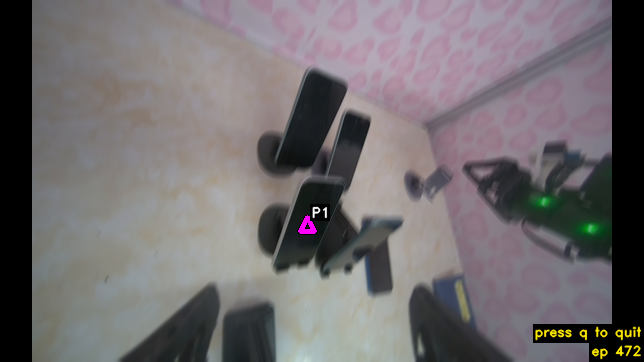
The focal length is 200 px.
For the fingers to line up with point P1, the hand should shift 0.7 cm left.
